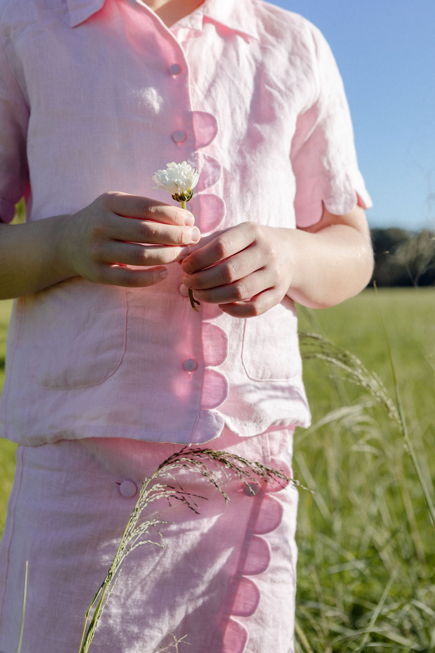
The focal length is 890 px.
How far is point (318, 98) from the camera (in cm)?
95.0
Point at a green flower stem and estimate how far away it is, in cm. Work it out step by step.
Pixel: (190, 291)
Opposite edges: (182, 202), (194, 310)
Size in pixels = sqrt((194 - 182)**2 + (310 - 202)**2) = 109 px
True size ~ 9.9 cm
Depth = focal length * true size / size in pixels = 890 * 9.9 / 109 = 80.8 cm
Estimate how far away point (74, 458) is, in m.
0.83
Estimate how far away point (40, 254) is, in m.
0.83
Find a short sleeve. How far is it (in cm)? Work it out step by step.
Pixel: (326, 147)
Opposite edges: (312, 26), (318, 220)
Size in pixels = sqrt((318 - 312)**2 + (220 - 26)**2) = 194 px
True size ~ 21.1 cm
Depth = focal length * true size / size in pixels = 890 * 21.1 / 194 = 96.8 cm
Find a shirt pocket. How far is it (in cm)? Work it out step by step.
Pixel: (75, 333)
Opposite edges: (38, 384), (109, 286)
Size in pixels = sqrt((109 - 38)**2 + (384 - 286)**2) = 121 px
True size ~ 11.3 cm
Depth = focal length * true size / size in pixels = 890 * 11.3 / 121 = 83.1 cm
